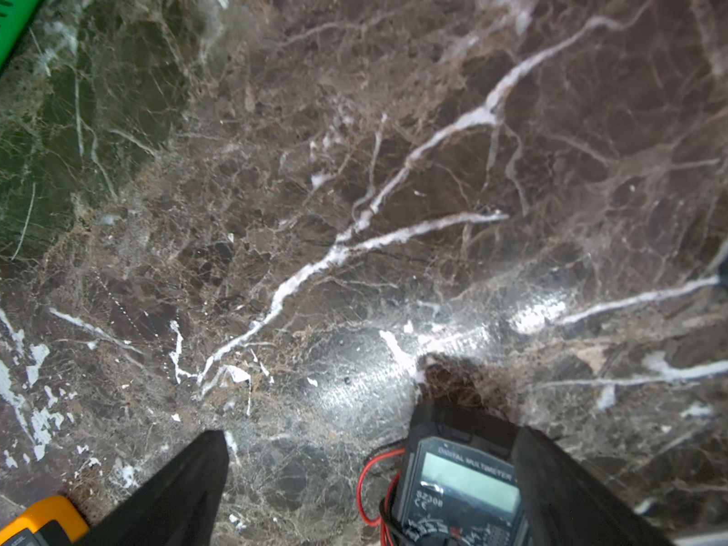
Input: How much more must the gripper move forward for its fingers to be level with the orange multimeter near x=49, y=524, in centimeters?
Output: 8.0 cm
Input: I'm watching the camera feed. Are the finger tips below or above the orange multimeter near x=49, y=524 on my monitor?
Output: Above
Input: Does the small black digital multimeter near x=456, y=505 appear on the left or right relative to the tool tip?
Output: Right
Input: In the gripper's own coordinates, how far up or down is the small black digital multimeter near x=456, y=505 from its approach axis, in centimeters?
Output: 7.8 cm down
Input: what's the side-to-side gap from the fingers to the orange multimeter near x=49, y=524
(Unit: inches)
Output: 10.9 in left
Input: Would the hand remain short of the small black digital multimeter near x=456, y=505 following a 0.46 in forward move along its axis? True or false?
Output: True
